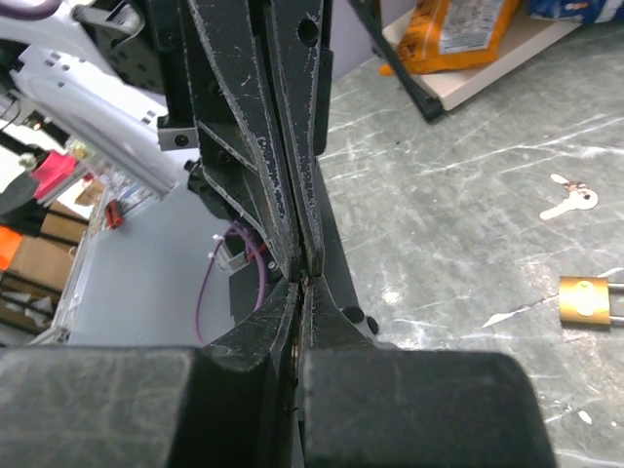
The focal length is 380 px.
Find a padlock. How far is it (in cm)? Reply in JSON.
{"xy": [583, 296], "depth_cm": 28.4}
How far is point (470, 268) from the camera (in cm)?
35.7
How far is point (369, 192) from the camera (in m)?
0.482
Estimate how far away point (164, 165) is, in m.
0.756
